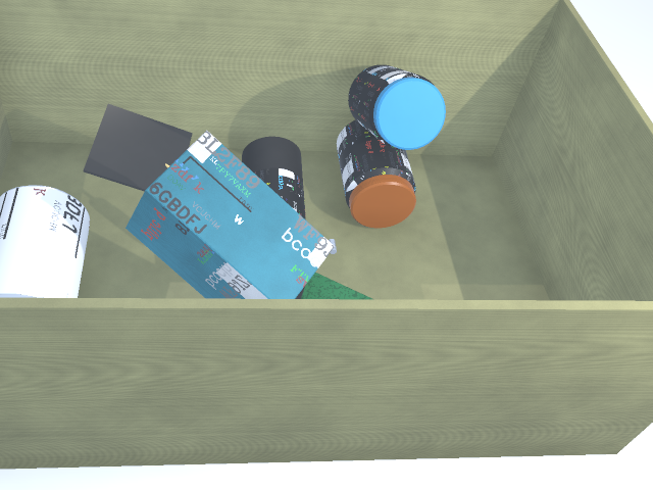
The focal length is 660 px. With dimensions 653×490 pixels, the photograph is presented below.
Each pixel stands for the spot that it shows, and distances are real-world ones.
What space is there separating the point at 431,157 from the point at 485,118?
7.9 cm

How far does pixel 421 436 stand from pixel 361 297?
0.472ft

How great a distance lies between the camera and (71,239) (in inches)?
19.50

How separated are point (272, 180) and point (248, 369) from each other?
0.229 meters

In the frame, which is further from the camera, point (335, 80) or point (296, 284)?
point (335, 80)

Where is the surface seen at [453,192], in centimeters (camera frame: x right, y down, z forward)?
(15.2, -6.3, 79.7)

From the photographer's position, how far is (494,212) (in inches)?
30.83

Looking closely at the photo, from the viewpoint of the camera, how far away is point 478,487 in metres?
0.560

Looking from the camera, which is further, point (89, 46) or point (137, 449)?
point (89, 46)

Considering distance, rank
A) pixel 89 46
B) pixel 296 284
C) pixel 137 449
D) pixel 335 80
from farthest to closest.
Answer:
pixel 335 80 → pixel 89 46 → pixel 137 449 → pixel 296 284

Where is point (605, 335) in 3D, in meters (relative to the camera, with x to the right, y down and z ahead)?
(0.182, 0.059, 0.441)

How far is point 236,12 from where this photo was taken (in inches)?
26.03

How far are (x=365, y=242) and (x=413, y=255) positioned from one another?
0.054m

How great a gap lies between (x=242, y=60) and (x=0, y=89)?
0.265 m

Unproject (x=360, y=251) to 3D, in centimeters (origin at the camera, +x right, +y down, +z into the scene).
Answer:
(3.7, 0.7, 71.3)

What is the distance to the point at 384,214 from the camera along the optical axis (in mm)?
717

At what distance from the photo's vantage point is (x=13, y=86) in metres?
0.694

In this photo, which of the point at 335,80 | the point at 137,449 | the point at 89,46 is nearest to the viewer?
the point at 137,449

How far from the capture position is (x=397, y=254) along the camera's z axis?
0.717m

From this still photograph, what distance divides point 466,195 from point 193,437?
1.483 ft

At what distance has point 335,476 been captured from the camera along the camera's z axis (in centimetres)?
54.8

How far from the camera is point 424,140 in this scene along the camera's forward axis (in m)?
0.611
